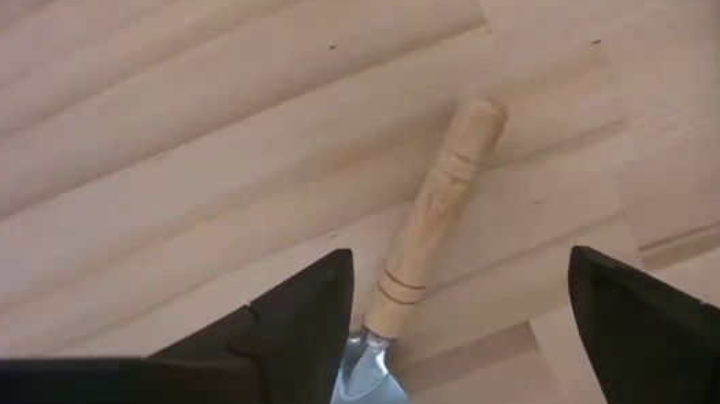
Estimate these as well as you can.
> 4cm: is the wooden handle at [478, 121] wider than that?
No
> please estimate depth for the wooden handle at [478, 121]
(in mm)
141mm
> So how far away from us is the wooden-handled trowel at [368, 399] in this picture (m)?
0.17m
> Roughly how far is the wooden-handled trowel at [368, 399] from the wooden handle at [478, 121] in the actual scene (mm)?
116mm
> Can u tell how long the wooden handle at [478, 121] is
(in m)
0.09m
